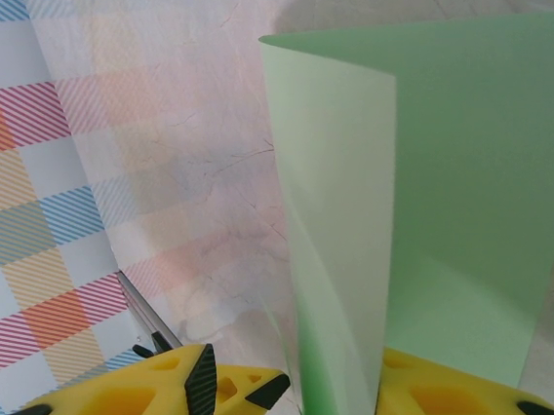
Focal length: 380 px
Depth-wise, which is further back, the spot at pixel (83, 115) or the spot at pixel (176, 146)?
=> spot at pixel (83, 115)
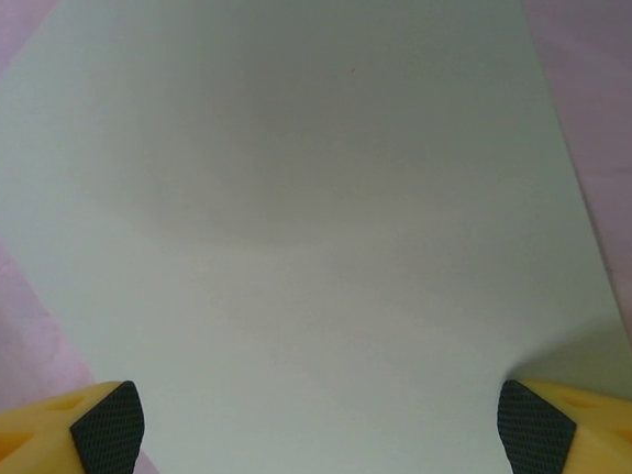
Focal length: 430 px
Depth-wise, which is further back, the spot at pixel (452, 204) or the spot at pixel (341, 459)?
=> spot at pixel (341, 459)
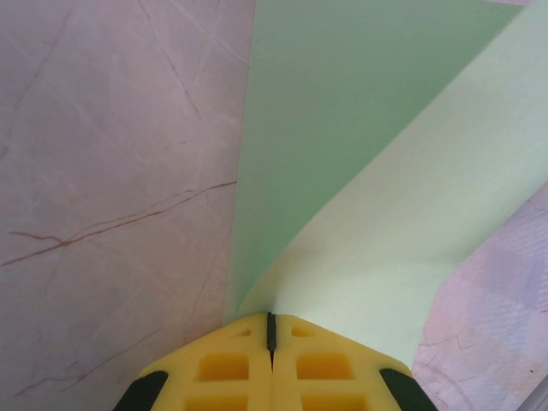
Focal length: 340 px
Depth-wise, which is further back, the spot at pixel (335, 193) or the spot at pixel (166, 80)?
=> spot at pixel (335, 193)
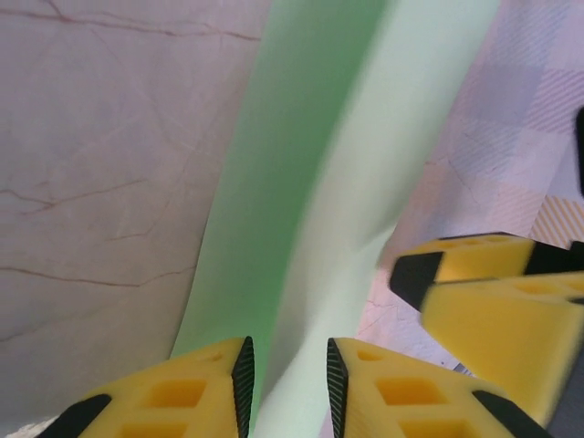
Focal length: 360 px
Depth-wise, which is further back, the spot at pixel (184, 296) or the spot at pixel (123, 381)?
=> spot at pixel (184, 296)
